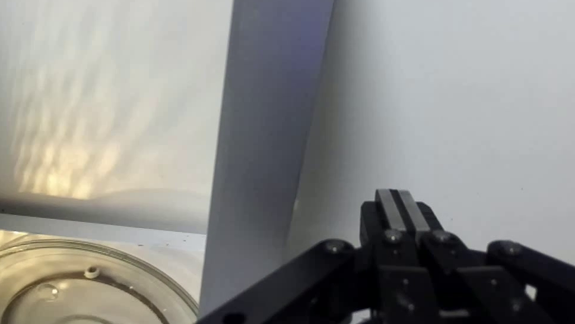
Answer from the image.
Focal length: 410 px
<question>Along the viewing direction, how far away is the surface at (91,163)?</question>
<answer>407 mm.</answer>
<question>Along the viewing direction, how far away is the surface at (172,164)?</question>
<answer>404 mm.</answer>
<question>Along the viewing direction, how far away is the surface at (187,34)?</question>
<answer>360 mm.</answer>
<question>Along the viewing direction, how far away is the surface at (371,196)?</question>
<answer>408 mm.</answer>
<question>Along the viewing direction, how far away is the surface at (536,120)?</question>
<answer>373 mm.</answer>
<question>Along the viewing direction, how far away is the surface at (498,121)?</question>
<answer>375 mm.</answer>
